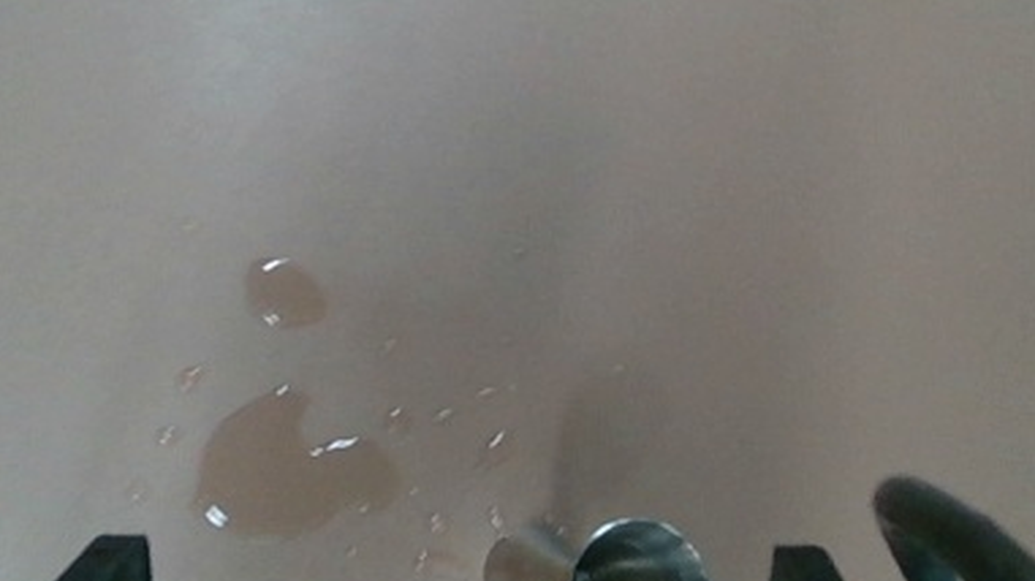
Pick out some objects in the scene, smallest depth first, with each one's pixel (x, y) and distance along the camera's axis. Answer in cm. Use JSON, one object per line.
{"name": "water puddle", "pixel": [259, 476], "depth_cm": 41.2}
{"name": "water puddle", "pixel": [449, 566], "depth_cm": 42.3}
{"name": "water puddle", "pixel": [281, 291], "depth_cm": 43.5}

